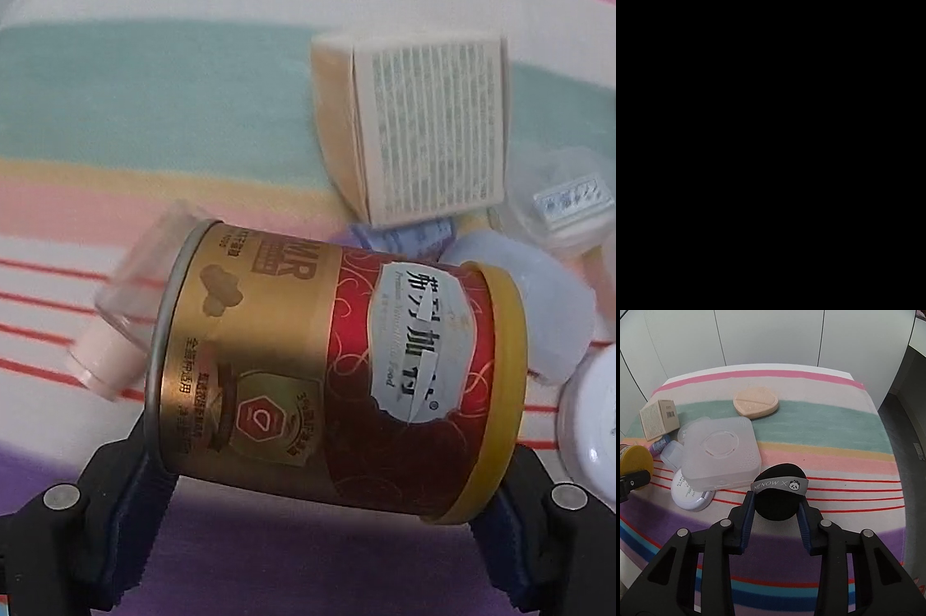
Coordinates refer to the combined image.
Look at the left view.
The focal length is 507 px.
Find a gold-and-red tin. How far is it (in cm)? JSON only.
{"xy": [336, 372], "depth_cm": 8.0}
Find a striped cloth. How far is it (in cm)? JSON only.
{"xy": [183, 92], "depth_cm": 19.0}
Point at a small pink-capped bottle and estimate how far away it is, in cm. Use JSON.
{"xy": [127, 314], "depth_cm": 13.8}
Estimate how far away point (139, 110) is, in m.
0.186
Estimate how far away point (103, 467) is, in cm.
8.4
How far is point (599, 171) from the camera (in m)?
0.183
